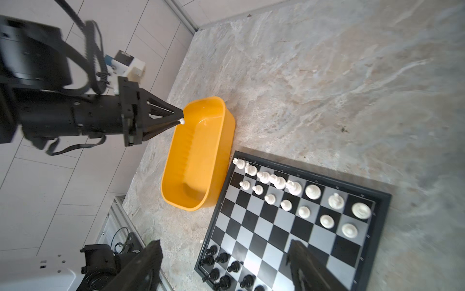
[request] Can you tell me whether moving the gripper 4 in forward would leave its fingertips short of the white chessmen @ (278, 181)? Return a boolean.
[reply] true
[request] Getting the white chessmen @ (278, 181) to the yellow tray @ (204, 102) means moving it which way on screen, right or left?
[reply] left
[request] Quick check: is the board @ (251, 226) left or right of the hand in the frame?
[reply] right
